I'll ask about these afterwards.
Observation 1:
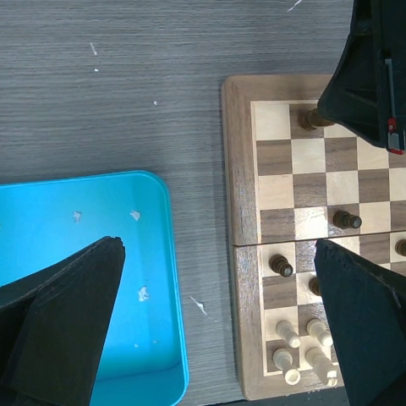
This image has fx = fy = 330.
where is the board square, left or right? right
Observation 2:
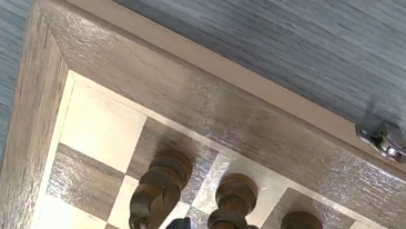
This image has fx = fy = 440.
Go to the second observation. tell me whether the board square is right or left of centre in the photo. left
